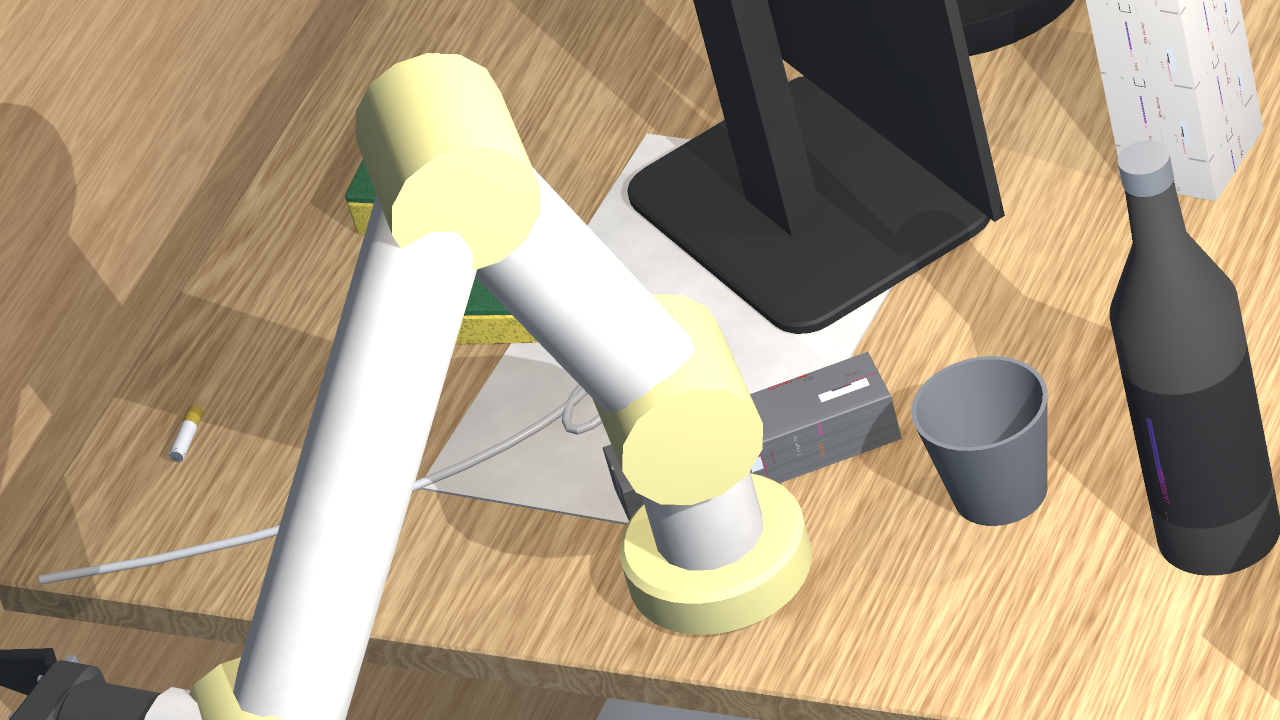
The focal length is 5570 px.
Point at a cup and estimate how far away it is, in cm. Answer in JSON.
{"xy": [987, 436], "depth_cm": 346.1}
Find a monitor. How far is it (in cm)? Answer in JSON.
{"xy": [815, 166], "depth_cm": 370.7}
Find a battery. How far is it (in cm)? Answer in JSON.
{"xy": [186, 433], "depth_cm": 364.6}
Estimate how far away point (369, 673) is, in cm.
426.7
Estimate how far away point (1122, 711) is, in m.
3.290
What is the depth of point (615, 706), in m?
4.661
